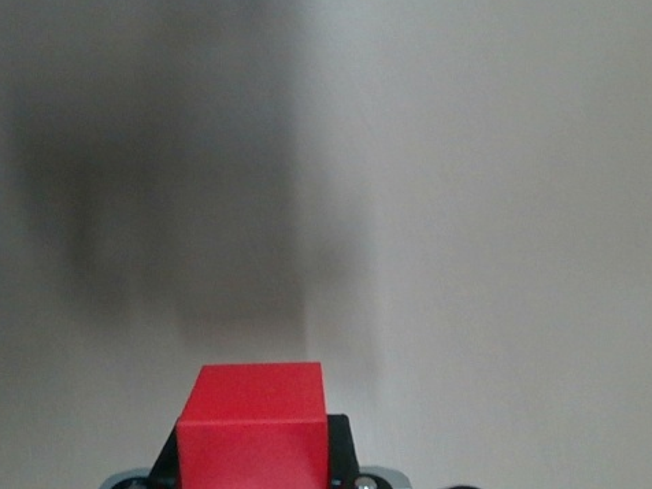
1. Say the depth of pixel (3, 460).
About 20.3 centimeters
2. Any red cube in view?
Yes
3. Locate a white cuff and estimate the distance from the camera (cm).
I can't spot any white cuff.
